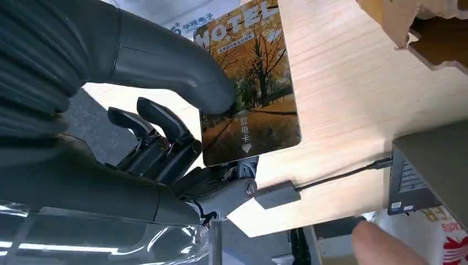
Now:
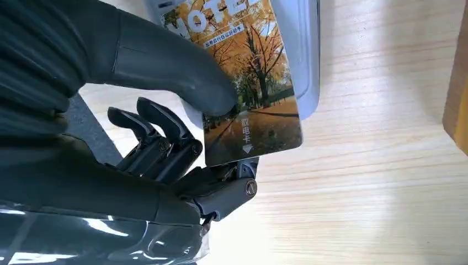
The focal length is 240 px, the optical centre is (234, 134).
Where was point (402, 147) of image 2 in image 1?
[315, 28]
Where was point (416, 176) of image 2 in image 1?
[334, 52]
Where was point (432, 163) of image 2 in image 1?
[343, 37]
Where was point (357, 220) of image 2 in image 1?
[303, 108]
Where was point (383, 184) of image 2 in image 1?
[312, 67]
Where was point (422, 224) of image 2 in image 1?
[353, 96]
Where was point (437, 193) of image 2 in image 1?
[355, 64]
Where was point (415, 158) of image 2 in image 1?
[328, 36]
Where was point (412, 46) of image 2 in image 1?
out of view
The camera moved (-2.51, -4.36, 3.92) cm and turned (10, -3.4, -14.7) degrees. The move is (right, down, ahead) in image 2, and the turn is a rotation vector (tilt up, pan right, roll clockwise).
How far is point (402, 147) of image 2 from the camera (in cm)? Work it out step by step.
Same point in image 1: (315, 28)
Lens distortion: small
With the camera's turn undone = (315, 28) rotated by (-10, 3.4, 14.7) degrees = (345, 97)
Parallax in x = 345 - 402 = -57 px
Pixels from centre = 345 - 234 = 111 px
Depth = (focal length · move right - pixels from centre · move ahead) / parallax = (240 · (-2.51) - 111 · 3.92) / (-57) = (-602.4 - 435.12) / (-57) = -1037.52 / (-57) = 18.2 cm
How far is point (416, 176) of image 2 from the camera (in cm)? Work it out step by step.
Same point in image 1: (334, 52)
Lens distortion: small
With the camera's turn undone = (334, 52) rotated by (-10, 3.4, 14.7) degrees = (360, 124)
Parallax in x = 360 - 416 = -56 px
Pixels from centre = 360 - 234 = 126 px
Depth = (focal length · move right - pixels from centre · move ahead) / parallax = (240 · (-2.51) - 126 · 3.92) / (-56) = (-602.4 - 493.92) / (-56) = -1096.32 / (-56) = 19.6 cm
